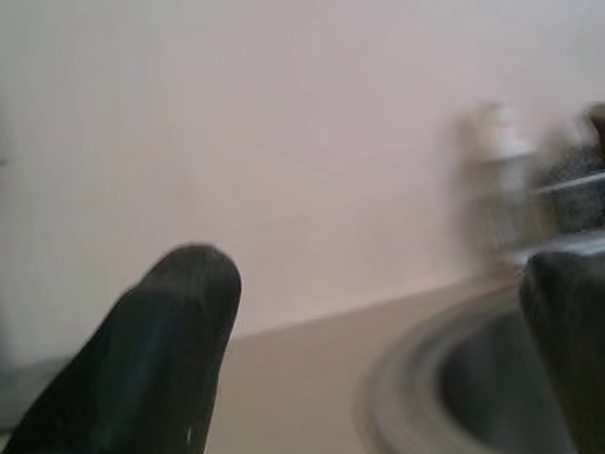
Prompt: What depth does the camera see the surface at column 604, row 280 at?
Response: Around 7.6 cm

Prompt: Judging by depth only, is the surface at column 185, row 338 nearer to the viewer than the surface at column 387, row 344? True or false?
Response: True

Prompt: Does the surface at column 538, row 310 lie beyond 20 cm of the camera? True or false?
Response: False

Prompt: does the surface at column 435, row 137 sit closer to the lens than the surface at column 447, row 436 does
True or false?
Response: False

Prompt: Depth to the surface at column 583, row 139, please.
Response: Around 54.6 cm

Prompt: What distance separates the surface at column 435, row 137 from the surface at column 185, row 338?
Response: Around 56.1 cm

